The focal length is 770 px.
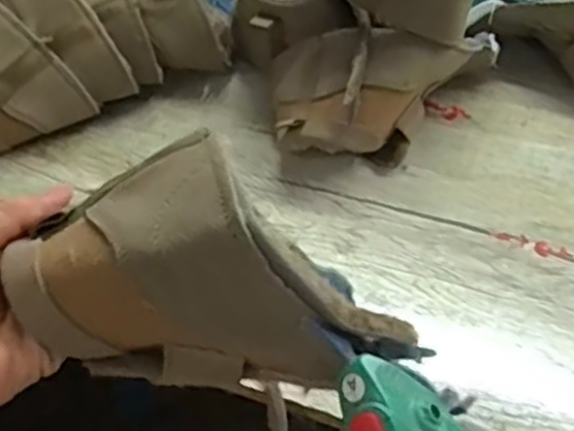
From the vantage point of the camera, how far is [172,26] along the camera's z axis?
73.7 centimetres

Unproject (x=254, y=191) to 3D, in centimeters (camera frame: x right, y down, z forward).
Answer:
(-3.0, -2.2, 69.6)

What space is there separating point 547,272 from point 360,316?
1.323 ft

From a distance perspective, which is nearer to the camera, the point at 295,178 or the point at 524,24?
the point at 295,178

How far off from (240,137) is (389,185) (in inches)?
5.88

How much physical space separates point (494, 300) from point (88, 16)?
0.432 m

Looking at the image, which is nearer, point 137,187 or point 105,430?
point 137,187

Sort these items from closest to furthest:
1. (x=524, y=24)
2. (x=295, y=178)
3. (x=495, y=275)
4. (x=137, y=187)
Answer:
(x=137, y=187), (x=495, y=275), (x=295, y=178), (x=524, y=24)

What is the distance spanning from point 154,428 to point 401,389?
0.874m

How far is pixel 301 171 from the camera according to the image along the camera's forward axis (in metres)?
0.719

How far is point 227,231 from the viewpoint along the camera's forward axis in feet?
0.910

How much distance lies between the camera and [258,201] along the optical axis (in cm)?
68.7

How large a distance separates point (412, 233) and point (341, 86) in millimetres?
143

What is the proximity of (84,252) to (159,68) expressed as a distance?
0.483 metres

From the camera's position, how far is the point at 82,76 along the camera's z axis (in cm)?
71.4

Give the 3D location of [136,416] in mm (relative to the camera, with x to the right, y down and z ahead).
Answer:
(-213, 284, 1078)

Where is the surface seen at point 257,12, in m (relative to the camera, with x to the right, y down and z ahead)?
(-0.028, -0.192, 0.724)

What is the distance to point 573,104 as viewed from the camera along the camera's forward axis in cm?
82.0

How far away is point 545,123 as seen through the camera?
79.7cm

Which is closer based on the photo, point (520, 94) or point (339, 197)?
point (339, 197)

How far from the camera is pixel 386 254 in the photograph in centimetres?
65.1

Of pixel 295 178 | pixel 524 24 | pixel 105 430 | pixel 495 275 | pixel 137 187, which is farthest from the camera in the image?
pixel 105 430

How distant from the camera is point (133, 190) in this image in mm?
318
